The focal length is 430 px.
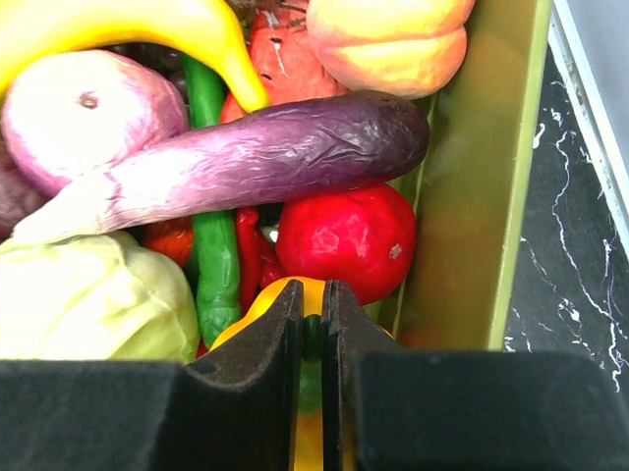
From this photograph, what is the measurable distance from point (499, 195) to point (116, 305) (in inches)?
5.91

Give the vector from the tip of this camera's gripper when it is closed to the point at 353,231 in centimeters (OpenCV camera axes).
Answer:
(1.8, -2.1, 4.8)

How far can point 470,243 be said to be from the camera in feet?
0.52

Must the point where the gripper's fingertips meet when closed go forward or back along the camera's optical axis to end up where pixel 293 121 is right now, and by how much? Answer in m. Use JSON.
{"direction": "forward", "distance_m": 0.024}

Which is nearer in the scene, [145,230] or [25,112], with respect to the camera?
[25,112]

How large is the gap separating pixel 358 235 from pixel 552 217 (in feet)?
0.61

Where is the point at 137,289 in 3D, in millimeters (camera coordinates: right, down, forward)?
(-73, 23, 179)

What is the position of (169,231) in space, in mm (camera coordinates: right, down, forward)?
(-79, -2, 239)

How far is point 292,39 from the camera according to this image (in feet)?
0.74

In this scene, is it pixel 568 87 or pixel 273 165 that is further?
pixel 568 87

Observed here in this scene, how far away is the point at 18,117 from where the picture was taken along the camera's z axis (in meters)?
0.18

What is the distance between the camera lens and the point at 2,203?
197mm

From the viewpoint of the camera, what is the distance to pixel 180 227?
0.24m

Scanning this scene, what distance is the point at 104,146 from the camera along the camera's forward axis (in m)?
0.18

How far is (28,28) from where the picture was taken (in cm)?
19.1

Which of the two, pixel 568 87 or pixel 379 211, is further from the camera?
pixel 568 87

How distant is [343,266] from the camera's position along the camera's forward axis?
0.656ft

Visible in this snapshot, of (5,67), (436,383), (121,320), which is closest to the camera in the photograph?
(436,383)

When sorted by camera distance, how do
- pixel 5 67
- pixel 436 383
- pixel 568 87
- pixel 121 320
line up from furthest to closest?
pixel 568 87, pixel 5 67, pixel 121 320, pixel 436 383

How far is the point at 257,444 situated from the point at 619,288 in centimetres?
33.2

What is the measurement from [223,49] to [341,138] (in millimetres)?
73

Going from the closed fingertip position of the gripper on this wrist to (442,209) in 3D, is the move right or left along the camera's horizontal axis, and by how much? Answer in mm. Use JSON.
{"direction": "right", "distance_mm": 59}

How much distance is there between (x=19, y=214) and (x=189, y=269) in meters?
0.08

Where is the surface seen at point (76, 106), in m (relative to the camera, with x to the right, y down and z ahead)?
(-0.097, -0.053, 0.179)

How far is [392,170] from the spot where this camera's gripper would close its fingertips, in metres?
0.07

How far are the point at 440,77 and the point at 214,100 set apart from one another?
0.11 metres

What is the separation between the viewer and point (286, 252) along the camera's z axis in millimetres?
216
